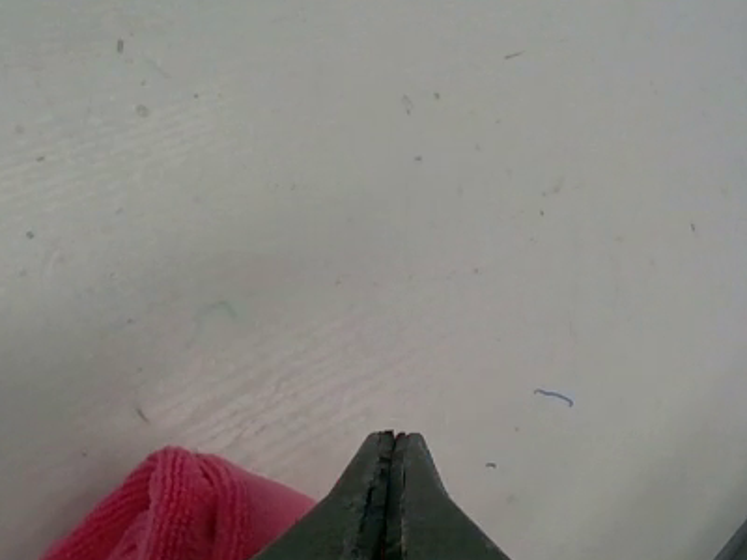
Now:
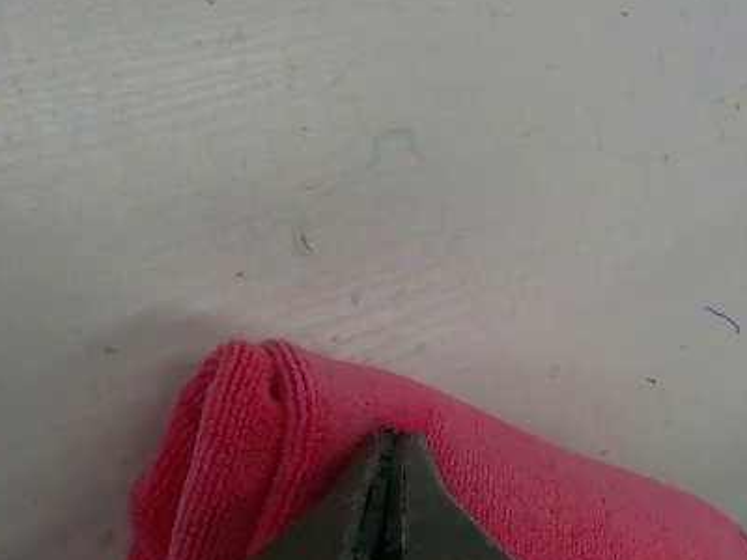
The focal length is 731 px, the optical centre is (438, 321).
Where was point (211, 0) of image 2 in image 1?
[32, 235]
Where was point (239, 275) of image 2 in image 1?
[85, 455]
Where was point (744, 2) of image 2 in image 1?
[534, 123]
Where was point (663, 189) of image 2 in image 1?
[478, 298]
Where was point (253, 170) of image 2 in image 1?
[86, 366]
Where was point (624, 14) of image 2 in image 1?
[419, 159]
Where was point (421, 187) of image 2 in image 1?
[244, 347]
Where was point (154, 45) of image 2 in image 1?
out of view
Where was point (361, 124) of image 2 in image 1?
[181, 306]
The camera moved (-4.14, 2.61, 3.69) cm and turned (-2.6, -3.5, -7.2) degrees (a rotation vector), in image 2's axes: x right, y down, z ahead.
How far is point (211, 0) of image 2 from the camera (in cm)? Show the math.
Match in image 1: (32, 235)
Lens distortion: small
Without the rotation = (32, 235) rotated by (2.6, 3.5, 7.2) degrees = (101, 158)
Parallax in y = 158 - 0 = 158 px
Pixels from centre = 158 - 321 = -163 px
Depth = (focal length * move down - pixels from centre * move ahead) / parallax = (731 * 2.61 - (-163) * 3.69) / 158 = (1907.91 - (-601.47)) / 158 = 2509.38 / 158 = 15.9 cm
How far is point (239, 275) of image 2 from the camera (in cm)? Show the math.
Match in image 1: (85, 455)
Lens distortion: small
Without the rotation = (85, 455) rotated by (2.6, 3.5, 7.2) degrees = (129, 377)
Parallax in x = 129 - 239 = -110 px
Pixels from centre = 129 - 438 = -309 px
Depth = (focal length * move right - pixels from centre * move ahead) / parallax = (731 * (-4.14) - (-309) * 3.69) / (-110) = (-3026.34 - (-1140.21)) / (-110) = -1886.13 / (-110) = 17.1 cm
